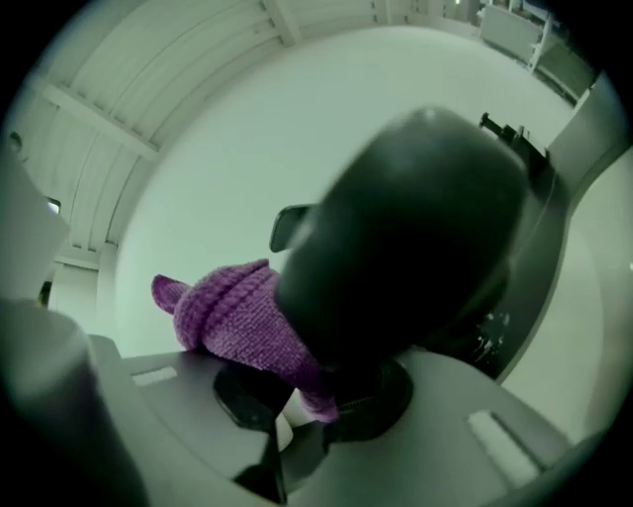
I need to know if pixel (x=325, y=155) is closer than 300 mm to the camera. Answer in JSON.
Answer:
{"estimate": true}
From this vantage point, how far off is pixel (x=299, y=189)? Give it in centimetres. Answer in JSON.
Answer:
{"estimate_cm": 23.2}
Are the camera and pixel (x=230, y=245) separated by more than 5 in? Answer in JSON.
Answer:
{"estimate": true}
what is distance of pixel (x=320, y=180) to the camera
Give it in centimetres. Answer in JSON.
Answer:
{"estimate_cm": 22.4}
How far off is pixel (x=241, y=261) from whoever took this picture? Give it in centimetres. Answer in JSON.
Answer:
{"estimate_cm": 23.6}
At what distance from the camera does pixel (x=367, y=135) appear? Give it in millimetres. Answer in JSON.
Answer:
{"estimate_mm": 218}
